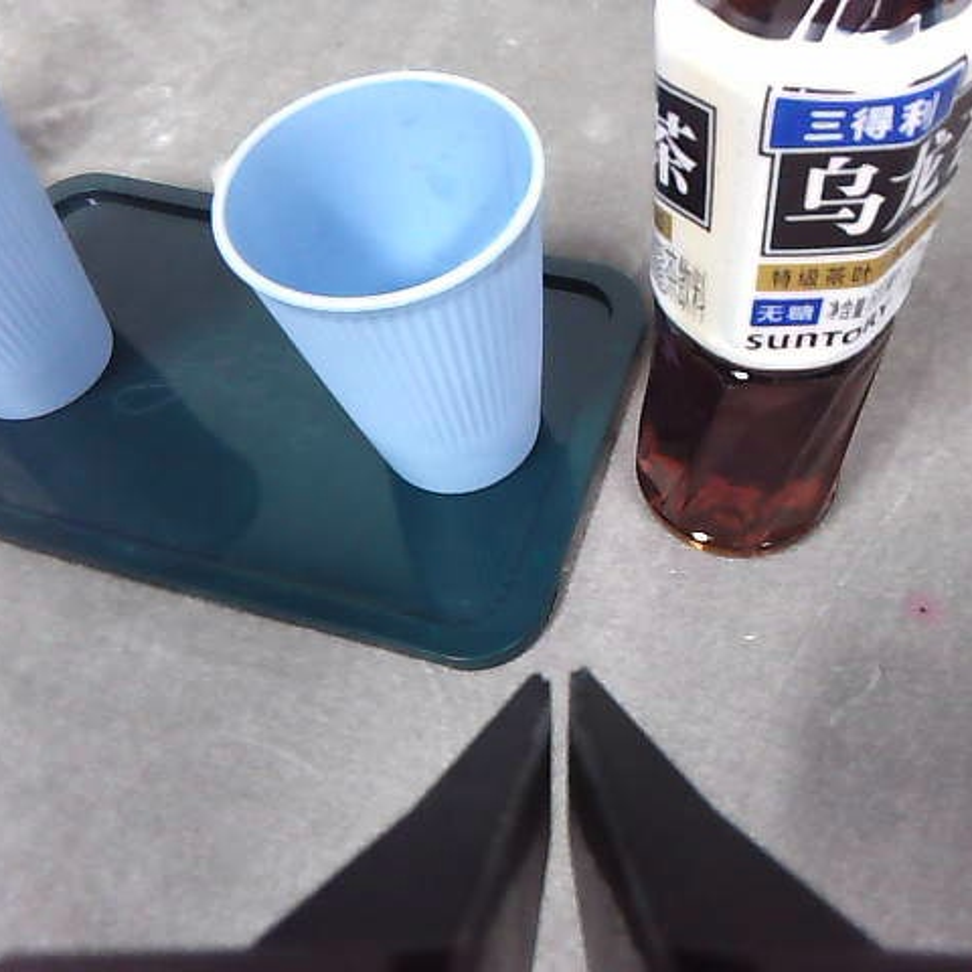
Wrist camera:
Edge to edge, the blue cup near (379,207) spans 107 mm.
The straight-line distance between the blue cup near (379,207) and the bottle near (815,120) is 161 mm.
